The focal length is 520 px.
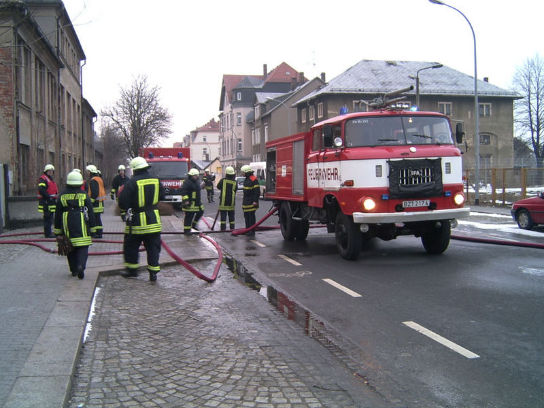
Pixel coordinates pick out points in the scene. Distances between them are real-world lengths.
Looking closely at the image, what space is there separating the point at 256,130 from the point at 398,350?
7036 cm

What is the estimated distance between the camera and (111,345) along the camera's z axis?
5102mm

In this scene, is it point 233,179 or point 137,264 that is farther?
point 233,179

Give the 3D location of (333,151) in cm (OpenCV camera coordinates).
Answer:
(121, -102, 1016)

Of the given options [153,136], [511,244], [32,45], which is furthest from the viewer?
[153,136]

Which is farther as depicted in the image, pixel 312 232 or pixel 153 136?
pixel 153 136

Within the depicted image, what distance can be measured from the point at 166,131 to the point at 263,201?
25162mm

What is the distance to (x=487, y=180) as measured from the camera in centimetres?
2577

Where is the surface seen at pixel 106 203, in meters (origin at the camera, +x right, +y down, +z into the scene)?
(-9.97, -0.02, 31.11)

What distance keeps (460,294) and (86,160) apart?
4125cm

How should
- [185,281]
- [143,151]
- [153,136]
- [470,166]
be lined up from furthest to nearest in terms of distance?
[153,136]
[470,166]
[143,151]
[185,281]

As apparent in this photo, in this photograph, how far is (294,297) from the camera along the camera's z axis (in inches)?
282

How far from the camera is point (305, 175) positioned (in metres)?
11.8

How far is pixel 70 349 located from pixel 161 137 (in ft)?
174

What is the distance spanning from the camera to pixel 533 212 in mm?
14500

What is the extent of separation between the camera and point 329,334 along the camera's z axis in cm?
547

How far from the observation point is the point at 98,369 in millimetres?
4465

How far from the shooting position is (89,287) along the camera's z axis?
7.25 metres

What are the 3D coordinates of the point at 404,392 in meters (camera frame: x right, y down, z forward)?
(1.02, 1.45, 3.98)

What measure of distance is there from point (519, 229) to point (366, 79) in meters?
34.2

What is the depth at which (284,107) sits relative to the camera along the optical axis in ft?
201

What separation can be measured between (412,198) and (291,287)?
2.99 meters

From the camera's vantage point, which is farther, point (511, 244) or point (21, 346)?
point (511, 244)
